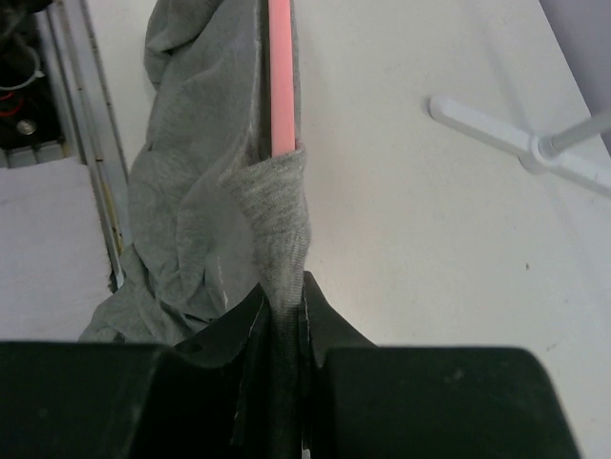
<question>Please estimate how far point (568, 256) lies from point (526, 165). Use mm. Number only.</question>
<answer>145</answer>
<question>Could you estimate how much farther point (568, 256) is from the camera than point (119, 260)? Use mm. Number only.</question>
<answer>107</answer>
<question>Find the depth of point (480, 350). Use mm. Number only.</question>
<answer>33</answer>
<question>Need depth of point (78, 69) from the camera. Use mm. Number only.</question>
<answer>484</answer>
